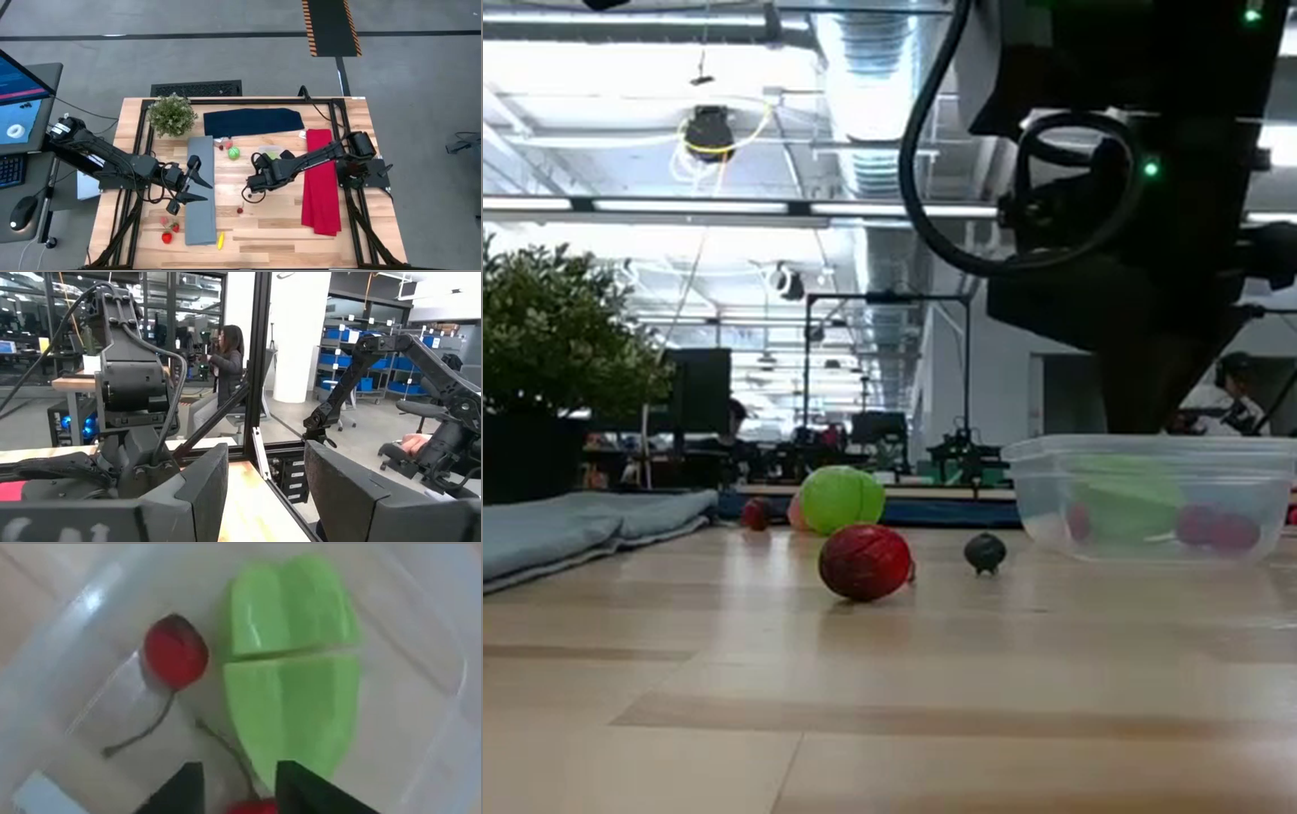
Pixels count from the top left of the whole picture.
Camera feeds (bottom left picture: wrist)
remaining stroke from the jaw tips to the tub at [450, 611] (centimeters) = 11.2
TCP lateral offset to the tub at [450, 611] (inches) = right: 4.1
